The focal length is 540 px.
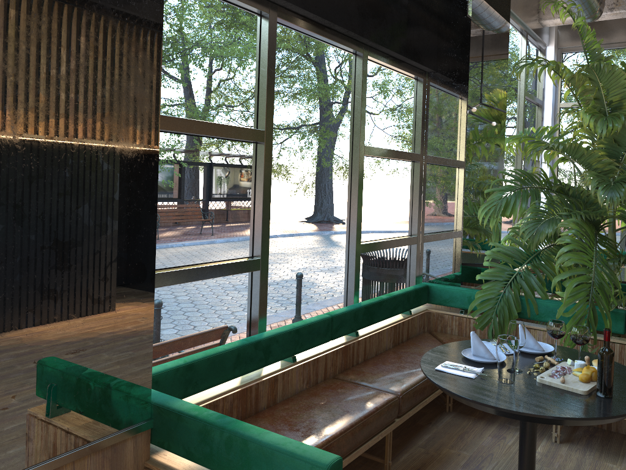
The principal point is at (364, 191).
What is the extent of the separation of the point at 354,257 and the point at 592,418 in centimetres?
195

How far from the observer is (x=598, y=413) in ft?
7.28

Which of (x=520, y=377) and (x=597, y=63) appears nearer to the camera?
(x=520, y=377)

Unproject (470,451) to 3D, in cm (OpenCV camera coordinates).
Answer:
(67, 163, 341)

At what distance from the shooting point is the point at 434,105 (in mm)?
4616

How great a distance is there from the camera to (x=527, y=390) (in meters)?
2.45

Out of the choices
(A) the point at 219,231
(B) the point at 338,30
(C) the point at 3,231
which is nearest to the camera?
(C) the point at 3,231

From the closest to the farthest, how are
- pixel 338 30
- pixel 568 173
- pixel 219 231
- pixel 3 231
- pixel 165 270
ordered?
1. pixel 3 231
2. pixel 165 270
3. pixel 219 231
4. pixel 338 30
5. pixel 568 173

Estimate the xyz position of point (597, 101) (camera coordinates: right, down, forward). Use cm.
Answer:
(192, -74, 448)

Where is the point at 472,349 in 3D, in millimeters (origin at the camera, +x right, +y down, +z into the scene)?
(580, 846, 2906)

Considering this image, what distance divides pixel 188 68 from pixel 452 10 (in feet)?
8.77

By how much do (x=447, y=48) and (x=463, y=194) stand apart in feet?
4.07

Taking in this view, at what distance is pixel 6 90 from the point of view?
1512 millimetres

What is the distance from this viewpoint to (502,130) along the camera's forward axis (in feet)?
17.3

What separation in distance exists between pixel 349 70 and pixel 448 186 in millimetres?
1389

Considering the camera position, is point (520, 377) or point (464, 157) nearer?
point (520, 377)

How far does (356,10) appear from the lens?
3.53 meters

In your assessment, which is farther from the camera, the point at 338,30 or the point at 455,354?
the point at 338,30

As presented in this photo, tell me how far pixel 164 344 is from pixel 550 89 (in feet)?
22.8

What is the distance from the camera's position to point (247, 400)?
2.73 metres

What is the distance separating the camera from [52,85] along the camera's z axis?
63.7 inches

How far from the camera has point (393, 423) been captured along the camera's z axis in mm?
3045

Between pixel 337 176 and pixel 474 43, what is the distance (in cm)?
179
